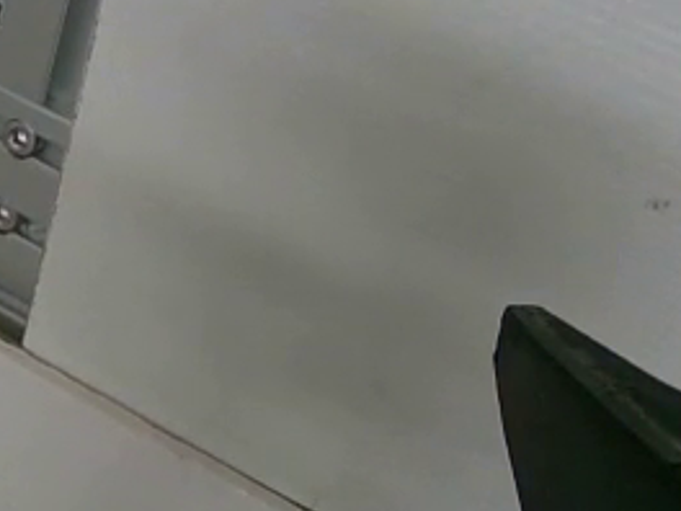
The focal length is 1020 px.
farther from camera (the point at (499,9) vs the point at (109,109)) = point at (109,109)
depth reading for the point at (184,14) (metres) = 0.267
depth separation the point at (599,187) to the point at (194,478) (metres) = 0.067
